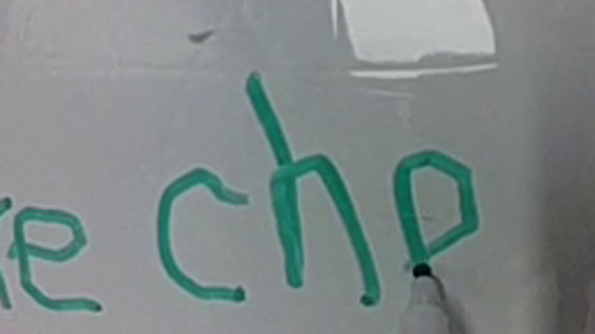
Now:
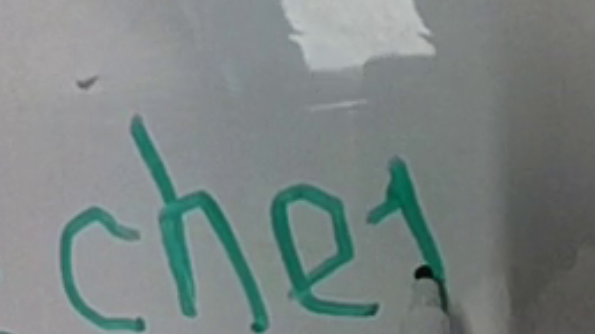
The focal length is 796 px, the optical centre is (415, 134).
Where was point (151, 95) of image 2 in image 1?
[268, 54]
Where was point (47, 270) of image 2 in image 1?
[141, 235]
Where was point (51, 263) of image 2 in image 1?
[147, 228]
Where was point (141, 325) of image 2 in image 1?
[241, 295]
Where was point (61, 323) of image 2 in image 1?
[151, 291]
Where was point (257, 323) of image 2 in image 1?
[367, 295]
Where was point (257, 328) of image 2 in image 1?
[366, 300]
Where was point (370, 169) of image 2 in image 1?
[497, 138]
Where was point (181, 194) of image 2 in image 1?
[294, 159]
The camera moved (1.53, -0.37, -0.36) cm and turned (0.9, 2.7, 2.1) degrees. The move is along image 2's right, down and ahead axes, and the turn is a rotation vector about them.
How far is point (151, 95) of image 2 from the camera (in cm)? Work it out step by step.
In image 1: (268, 54)
Lens distortion: too large to triangulate
Estimated depth ≈ 13.6 cm
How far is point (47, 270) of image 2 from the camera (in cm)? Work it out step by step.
In image 1: (141, 235)
Lens distortion: too large to triangulate
Estimated depth ≈ 15.0 cm
